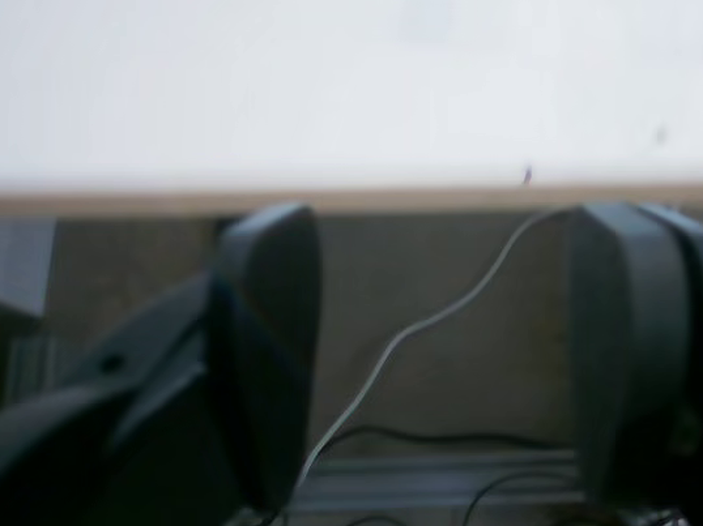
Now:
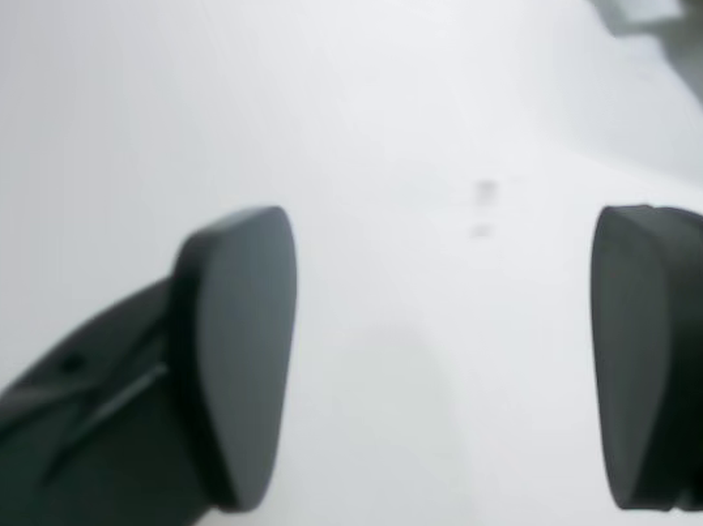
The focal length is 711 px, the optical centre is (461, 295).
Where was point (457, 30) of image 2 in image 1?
out of view
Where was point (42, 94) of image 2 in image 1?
out of view
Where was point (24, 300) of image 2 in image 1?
out of view
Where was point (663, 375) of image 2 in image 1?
on the gripper
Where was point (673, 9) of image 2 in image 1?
out of view
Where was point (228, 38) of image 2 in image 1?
out of view
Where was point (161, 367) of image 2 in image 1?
on the gripper
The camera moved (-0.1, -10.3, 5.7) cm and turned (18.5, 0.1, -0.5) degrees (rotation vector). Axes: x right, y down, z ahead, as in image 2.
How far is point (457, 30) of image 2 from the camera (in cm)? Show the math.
Same point in image 1: out of view, so can't triangulate
Estimated depth ≈ 28.3 cm
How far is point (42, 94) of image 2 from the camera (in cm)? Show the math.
Same point in image 1: out of view, so can't triangulate
Estimated depth ≈ 27.8 cm
